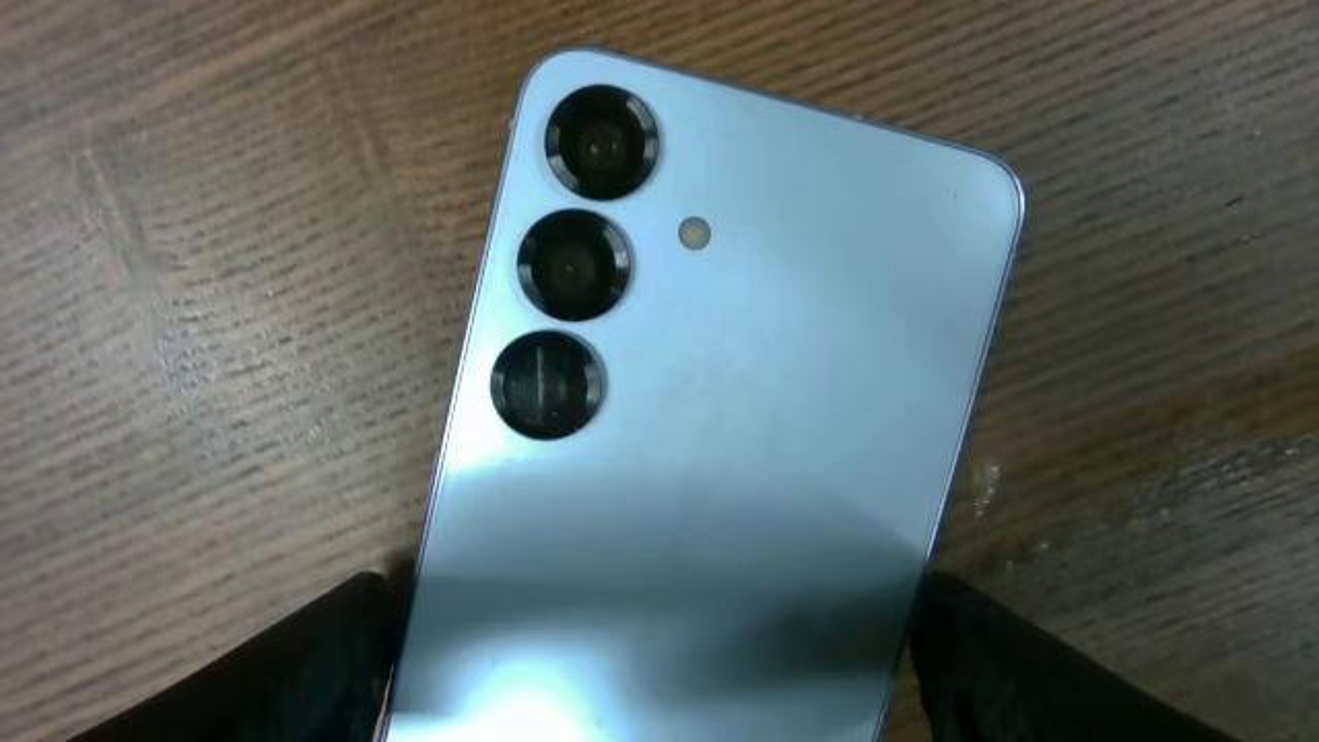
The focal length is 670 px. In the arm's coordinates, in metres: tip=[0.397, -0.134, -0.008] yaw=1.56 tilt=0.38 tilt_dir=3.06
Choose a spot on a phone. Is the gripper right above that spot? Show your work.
Phone: at (701, 413)
Going straight down, the gripper lands at: (654, 609)
Offset right in the image: about 0.006 m
Offset up in the image: about 0.028 m
Image right, in the arm's axes = (cos(yaw), sin(yaw)) = (cos(1.56), sin(1.56)) = (0.011, 1.000)
Image up, in the arm's axes = (-sin(yaw), cos(yaw)) = (-1.000, 0.011)
Move = offset right * image right + offset up * image up = 0.006 * (0.011, 1.000) + 0.028 * (-1.000, 0.011) = (-0.028, 0.006) m
Goal = tip + move = (0.397, -0.134) + (-0.028, 0.006) = (0.369, -0.128) m
Length of the move = sqrt((-0.028)^2 + 0.006^2) = 0.029 m
Lined up (within 0.02 m)? 0.029 >= 0.02, so no
